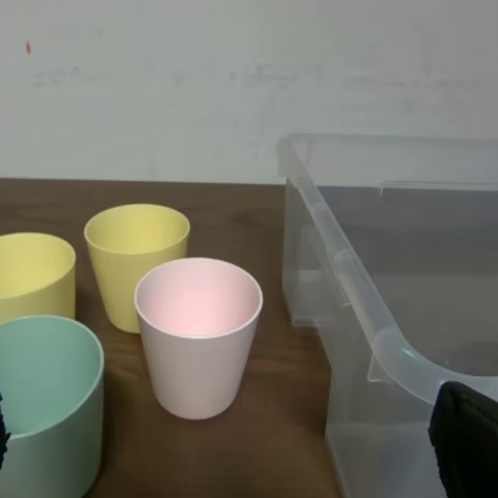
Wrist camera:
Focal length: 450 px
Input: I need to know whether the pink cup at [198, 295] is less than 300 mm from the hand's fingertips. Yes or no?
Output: yes
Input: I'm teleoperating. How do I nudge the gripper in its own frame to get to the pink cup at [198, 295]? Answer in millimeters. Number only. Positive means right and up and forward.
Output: (-7, -89, 190)
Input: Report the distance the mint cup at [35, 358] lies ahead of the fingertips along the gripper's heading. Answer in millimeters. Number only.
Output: 129
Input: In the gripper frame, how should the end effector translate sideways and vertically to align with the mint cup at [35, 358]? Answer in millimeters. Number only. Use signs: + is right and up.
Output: (-98, -94)
